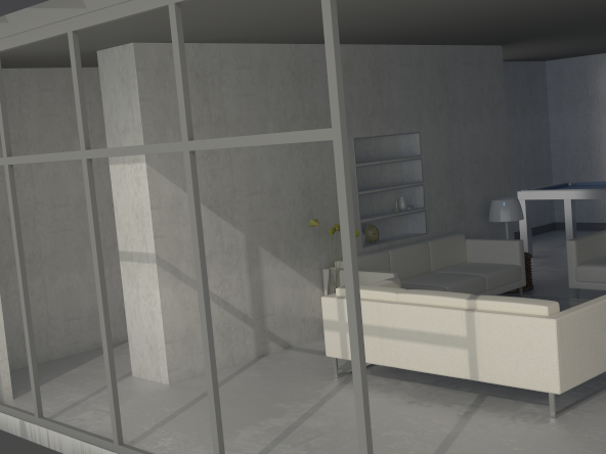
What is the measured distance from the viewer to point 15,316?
25.0 ft

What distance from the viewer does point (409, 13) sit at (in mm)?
6161

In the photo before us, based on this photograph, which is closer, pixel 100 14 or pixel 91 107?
pixel 100 14

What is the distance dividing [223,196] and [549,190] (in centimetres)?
521

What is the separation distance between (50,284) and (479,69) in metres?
4.78

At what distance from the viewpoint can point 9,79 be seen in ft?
24.8

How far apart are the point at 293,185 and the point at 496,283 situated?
82.8 inches

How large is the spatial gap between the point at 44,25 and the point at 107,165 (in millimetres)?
3052

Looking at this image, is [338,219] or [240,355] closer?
[240,355]

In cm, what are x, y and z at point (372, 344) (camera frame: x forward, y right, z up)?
(617, 47, -80)

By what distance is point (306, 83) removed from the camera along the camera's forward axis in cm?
765

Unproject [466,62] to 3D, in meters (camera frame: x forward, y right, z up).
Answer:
(9.20, 1.66, 1.67)

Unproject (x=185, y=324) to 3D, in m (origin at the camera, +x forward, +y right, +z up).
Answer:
(6.81, -0.88, -0.73)

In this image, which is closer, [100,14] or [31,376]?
[100,14]

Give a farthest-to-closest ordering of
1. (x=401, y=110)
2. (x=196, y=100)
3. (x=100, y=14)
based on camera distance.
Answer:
1. (x=401, y=110)
2. (x=196, y=100)
3. (x=100, y=14)

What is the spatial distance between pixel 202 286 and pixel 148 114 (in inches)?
95.6

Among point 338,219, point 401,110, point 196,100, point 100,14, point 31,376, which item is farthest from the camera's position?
point 401,110

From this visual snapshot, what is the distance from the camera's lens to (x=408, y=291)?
6.01 metres

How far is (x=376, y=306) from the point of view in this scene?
20.0 ft

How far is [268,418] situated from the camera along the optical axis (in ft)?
18.7

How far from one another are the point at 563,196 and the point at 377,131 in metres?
3.44

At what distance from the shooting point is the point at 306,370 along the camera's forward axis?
6.76 m

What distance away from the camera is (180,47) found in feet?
14.3
